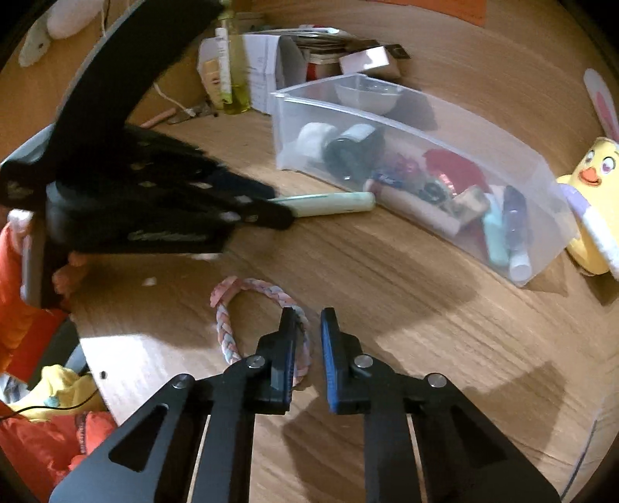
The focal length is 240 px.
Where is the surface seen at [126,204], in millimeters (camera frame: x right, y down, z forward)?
(-66, -19, 69)

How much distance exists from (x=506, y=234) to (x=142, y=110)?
0.54m

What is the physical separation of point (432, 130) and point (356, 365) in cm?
28.0

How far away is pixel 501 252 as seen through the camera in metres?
0.13

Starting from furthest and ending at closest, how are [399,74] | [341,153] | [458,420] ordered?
[399,74] → [341,153] → [458,420]

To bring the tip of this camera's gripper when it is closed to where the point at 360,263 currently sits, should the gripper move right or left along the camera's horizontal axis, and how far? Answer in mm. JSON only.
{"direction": "right", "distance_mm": 35}

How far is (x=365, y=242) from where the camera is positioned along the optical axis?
16.4cm

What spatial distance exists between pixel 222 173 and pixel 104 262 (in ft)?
0.44

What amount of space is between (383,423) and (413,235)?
147mm

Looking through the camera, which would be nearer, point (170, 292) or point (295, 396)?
point (295, 396)

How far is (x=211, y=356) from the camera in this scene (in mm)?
115

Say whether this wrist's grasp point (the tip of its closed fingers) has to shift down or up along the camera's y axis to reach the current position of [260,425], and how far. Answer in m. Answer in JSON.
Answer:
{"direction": "down", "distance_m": 0.046}

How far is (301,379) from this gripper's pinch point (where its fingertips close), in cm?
3.2

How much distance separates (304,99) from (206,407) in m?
0.19

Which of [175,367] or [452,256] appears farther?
[452,256]

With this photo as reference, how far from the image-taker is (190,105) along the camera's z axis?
37.7 cm

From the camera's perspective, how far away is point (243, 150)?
0.25 metres

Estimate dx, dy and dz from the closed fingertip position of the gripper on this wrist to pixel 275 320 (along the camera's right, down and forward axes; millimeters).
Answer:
(-18, -1, 1)

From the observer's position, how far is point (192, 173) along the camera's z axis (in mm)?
144

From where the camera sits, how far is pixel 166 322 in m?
0.13

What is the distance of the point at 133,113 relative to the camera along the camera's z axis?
294 mm

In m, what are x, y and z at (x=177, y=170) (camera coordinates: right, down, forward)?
(-0.086, -0.058, 0.136)

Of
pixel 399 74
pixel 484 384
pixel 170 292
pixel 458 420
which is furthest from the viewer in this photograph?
pixel 399 74

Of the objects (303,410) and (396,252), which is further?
(396,252)

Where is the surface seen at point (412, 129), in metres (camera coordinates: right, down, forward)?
(0.067, -0.079, 0.123)

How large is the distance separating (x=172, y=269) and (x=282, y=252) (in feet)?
0.26

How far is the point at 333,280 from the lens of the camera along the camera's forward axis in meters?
0.15
